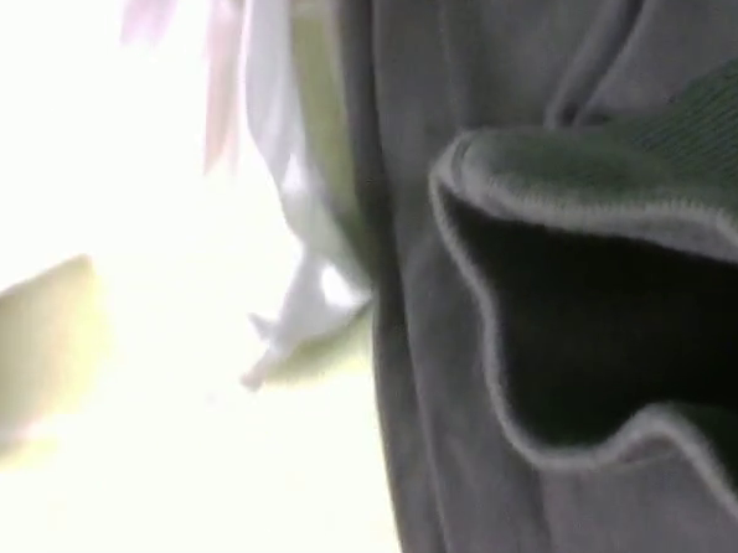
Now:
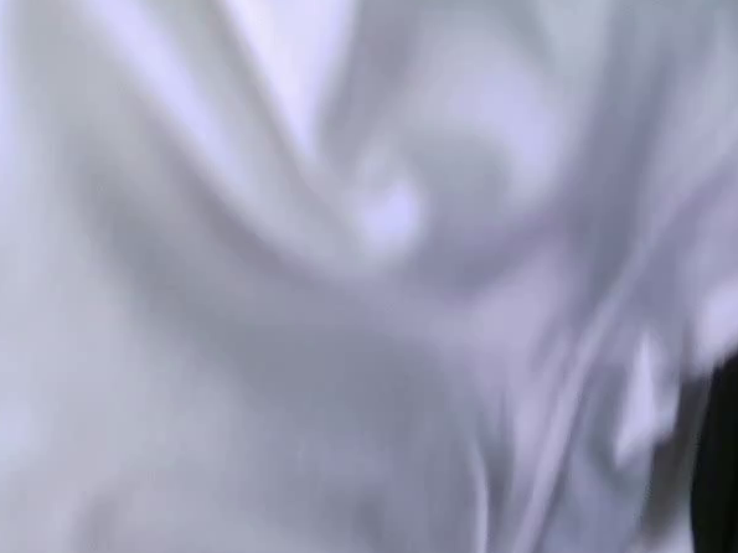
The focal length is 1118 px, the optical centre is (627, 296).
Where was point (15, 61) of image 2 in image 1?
out of view
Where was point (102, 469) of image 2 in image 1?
out of view
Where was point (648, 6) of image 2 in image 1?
out of view
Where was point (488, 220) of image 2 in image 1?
out of view
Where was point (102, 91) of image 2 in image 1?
out of view
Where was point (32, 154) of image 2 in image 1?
out of view
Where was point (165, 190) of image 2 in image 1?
out of view
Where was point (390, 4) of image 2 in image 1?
out of view
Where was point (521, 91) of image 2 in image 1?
out of view
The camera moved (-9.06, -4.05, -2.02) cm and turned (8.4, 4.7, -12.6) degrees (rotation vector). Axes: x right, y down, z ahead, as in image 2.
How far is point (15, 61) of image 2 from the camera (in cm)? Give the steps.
In image 1: out of view, so can't triangulate
Depth by eye ~ 11.7 cm
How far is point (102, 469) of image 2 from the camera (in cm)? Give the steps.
In image 1: out of view, so can't triangulate
Depth by eye ~ 14.3 cm
